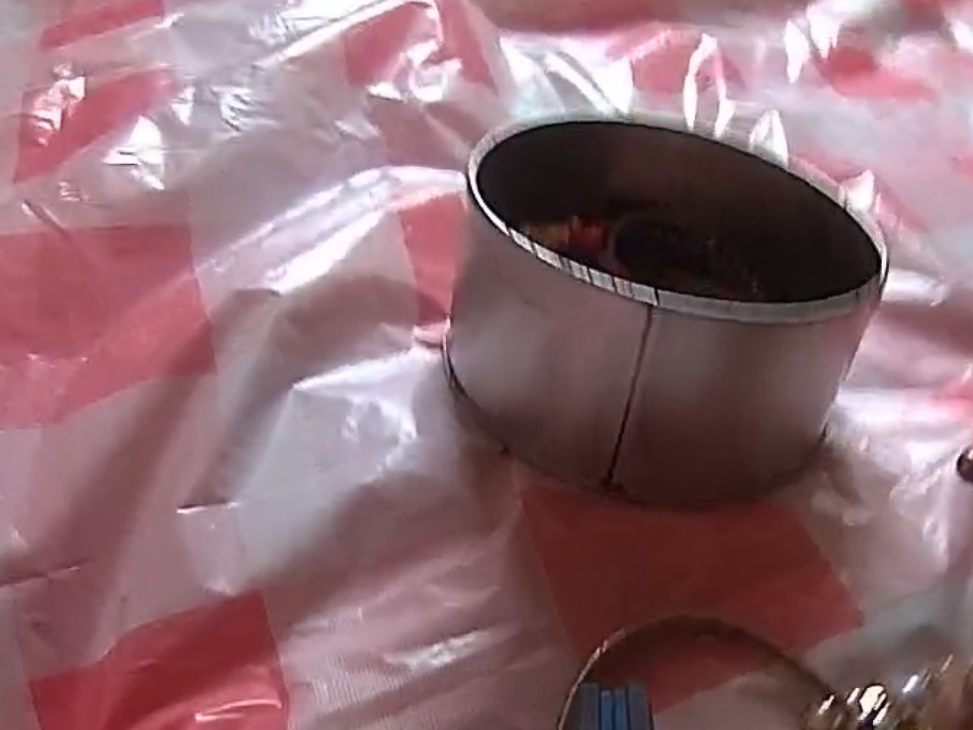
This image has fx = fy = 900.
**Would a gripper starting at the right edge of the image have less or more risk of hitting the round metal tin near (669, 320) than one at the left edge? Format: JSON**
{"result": "more"}

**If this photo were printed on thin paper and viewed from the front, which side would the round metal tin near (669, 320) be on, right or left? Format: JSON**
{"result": "right"}

